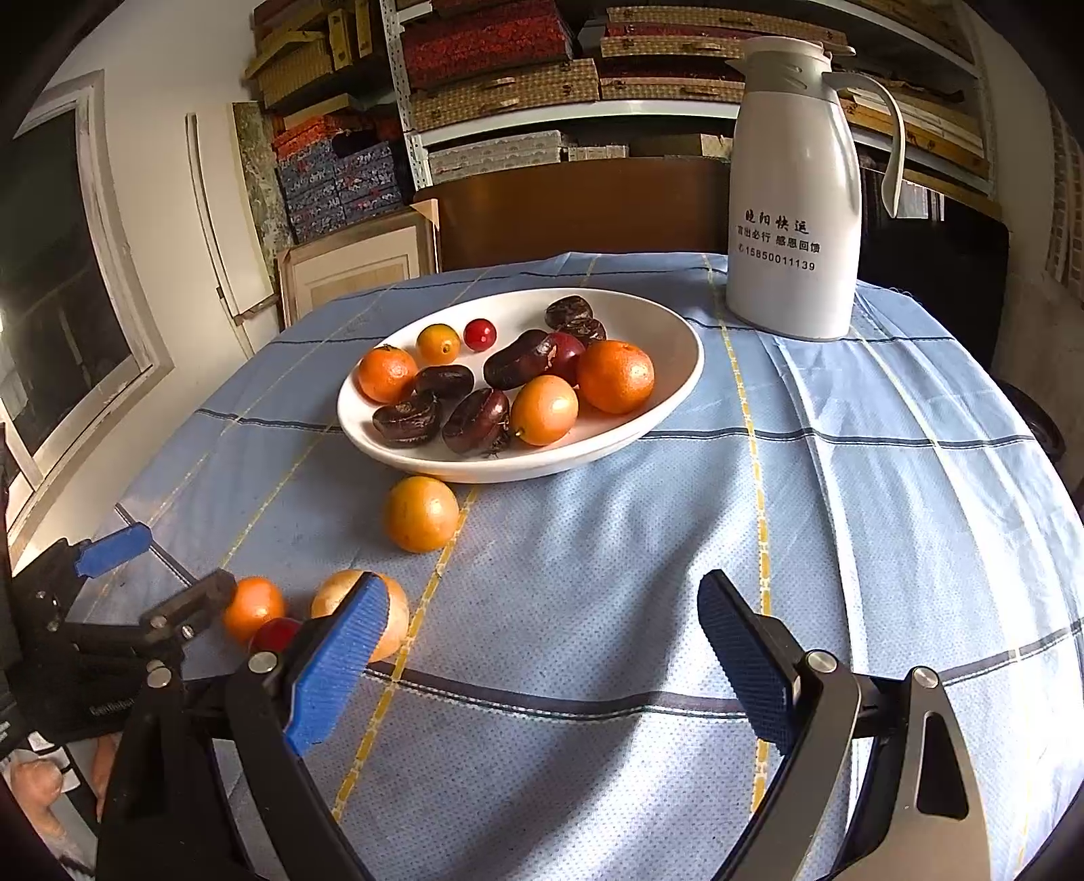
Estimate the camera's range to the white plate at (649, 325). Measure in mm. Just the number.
317
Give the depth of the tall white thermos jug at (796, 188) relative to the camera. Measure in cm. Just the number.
24.6
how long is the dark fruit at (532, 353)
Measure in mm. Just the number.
43
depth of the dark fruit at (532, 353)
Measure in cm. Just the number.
22.3
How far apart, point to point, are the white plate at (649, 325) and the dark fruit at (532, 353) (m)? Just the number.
0.139
